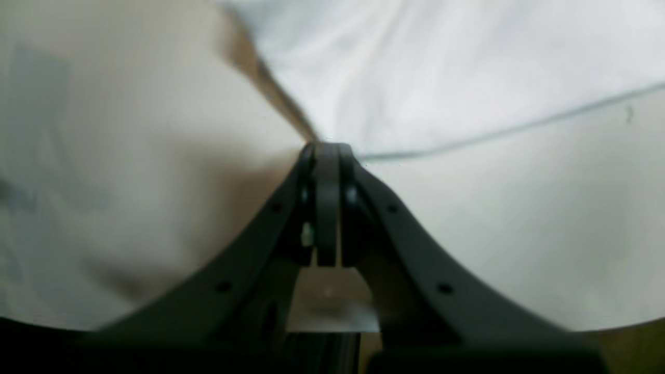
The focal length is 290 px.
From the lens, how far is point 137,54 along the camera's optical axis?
0.134m

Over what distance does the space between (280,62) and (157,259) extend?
12.5 cm

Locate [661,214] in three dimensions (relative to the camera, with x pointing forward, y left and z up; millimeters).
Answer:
(120, -141, -12)

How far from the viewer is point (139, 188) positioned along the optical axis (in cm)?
15.0

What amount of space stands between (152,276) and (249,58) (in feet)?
0.427

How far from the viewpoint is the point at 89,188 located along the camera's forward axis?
6.04 inches

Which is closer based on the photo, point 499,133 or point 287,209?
point 287,209

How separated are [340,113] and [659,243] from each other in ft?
0.498

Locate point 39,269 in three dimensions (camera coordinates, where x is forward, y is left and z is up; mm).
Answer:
(170, 179, -50)

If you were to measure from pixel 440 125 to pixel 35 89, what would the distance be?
0.204m

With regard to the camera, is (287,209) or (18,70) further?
(18,70)

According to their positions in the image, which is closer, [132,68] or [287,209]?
[287,209]

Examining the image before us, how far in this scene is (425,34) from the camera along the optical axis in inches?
4.76

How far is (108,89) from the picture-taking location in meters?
0.139

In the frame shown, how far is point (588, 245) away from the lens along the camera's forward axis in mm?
128

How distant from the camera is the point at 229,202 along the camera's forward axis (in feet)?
0.475

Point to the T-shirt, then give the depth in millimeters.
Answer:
(442, 78), 123 millimeters

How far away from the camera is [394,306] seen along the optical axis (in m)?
0.071
